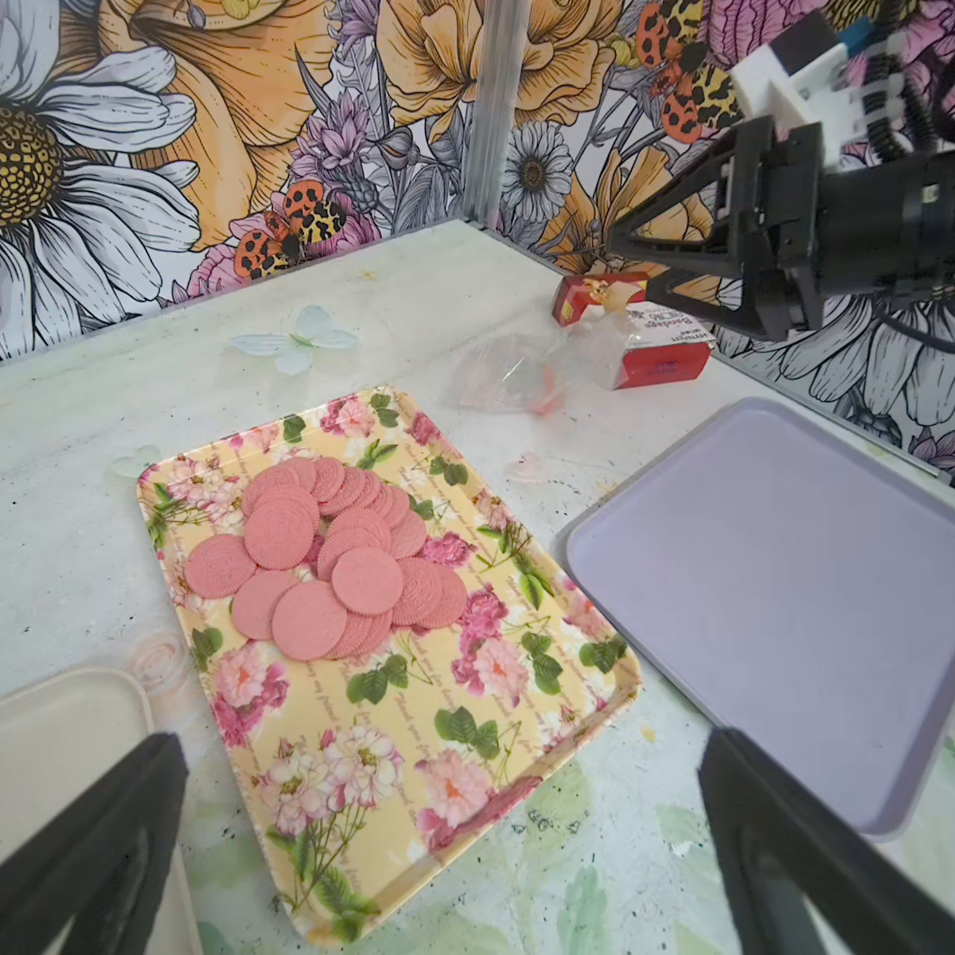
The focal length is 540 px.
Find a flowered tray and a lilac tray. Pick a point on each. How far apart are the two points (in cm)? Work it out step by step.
Flowered tray: pixel (388, 750), depth ≈ 28.0 cm
Lilac tray: pixel (797, 585), depth ≈ 38.1 cm
Offset across the image ≈ 28.5 cm
Depth offset = 38.1 - 28.0 = 10.1 cm
Distance = sqrt(offset across the image^2 + depth offset^2) = sqrt(28.5^2 + 10.1^2) = 30.2 cm
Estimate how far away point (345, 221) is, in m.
0.68
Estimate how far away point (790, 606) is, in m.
0.37
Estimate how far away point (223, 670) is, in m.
0.30
